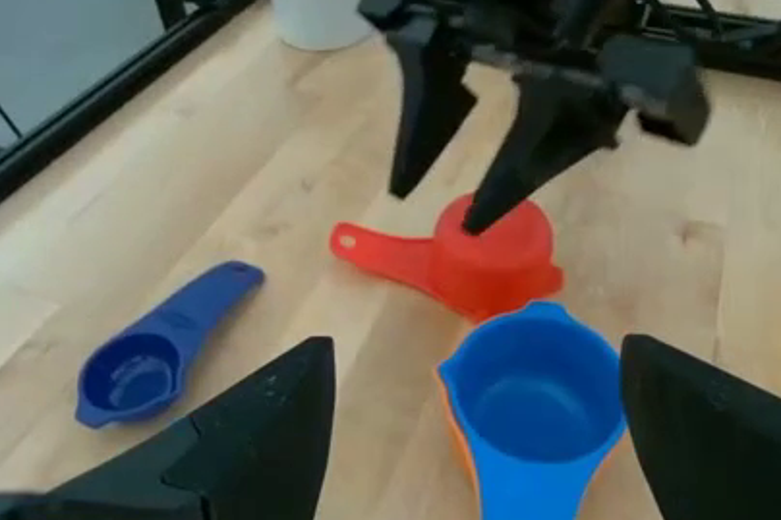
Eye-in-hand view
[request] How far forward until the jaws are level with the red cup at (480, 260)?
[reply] about 23.8 cm
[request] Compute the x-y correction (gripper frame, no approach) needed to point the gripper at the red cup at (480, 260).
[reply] 2.1 cm to the right, then 6.3 cm down
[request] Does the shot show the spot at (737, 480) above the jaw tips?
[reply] no
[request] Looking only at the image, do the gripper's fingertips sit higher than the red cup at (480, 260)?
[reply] no
